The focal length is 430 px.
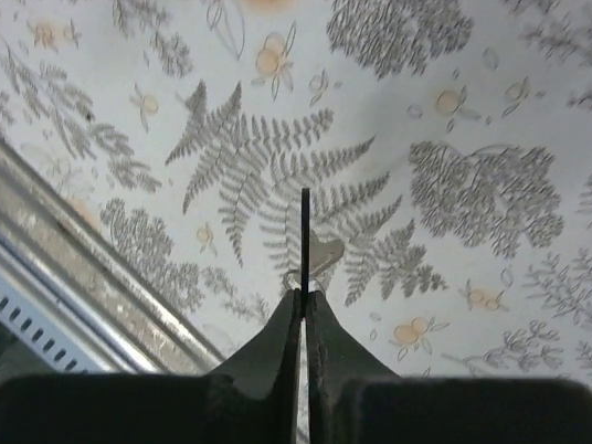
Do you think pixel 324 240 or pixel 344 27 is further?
pixel 324 240

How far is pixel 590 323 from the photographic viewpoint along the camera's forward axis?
0.655ft

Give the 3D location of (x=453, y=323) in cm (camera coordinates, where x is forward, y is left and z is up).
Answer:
(22.0, -8.2, -5.3)

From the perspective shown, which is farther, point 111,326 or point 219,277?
point 111,326

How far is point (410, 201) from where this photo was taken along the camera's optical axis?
203 millimetres

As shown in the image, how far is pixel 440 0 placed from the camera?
0.169 meters

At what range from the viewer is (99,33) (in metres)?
0.215

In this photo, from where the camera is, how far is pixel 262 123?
209mm

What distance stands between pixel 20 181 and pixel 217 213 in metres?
0.131

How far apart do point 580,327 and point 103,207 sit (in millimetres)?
264

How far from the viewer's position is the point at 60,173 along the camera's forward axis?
10.10 inches

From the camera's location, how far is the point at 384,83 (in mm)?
186

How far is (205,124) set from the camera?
218 mm

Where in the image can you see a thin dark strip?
(304, 232)

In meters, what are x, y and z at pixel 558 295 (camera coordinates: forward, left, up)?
(0.199, -0.125, -0.035)

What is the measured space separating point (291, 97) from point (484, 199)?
9.9 centimetres

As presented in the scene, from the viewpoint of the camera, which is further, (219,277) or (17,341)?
(17,341)

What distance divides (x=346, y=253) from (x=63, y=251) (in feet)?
0.607
